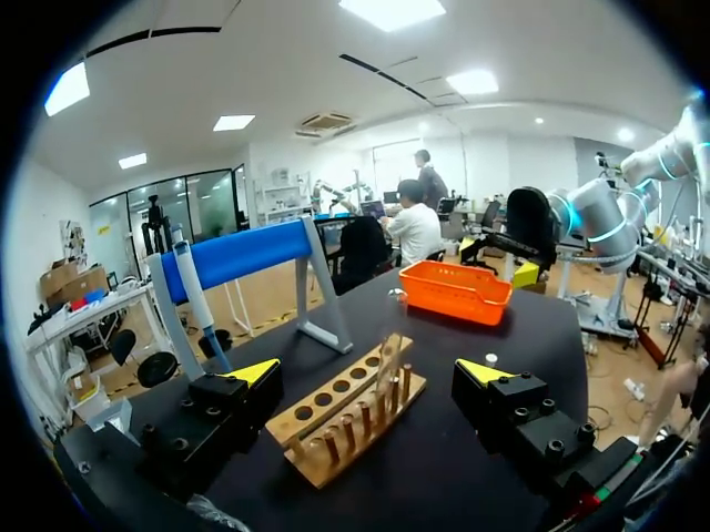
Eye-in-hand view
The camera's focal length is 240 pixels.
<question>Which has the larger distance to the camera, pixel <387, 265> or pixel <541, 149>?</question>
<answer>Probably pixel <541, 149>.</answer>
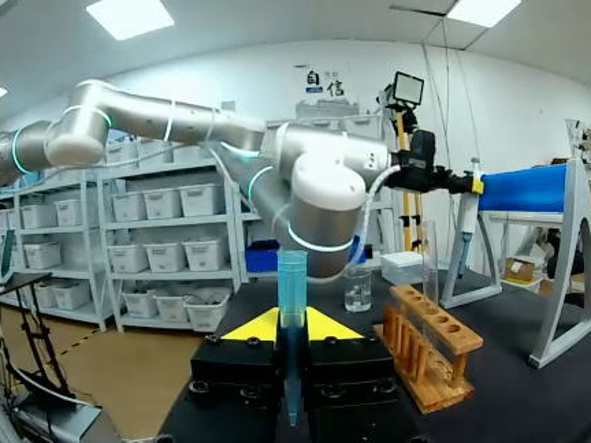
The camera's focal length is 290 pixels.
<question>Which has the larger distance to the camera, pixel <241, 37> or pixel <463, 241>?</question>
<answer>Probably pixel <241, 37>.</answer>
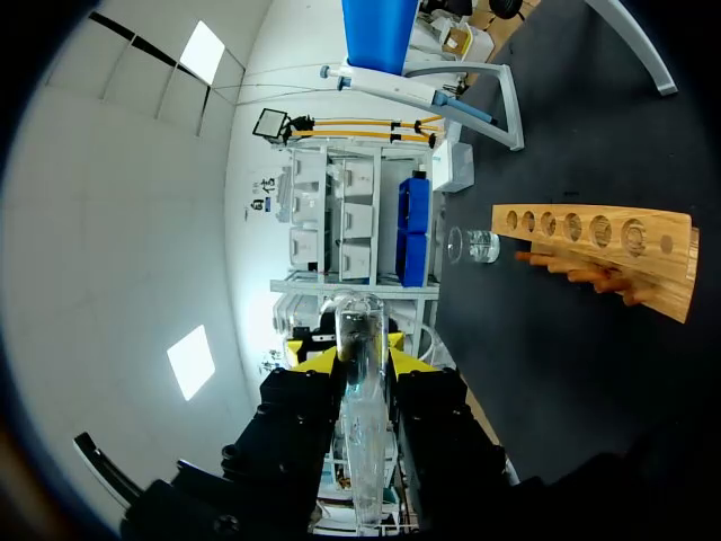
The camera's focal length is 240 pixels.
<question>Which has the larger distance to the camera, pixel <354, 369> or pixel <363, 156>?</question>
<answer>Probably pixel <363, 156>.</answer>
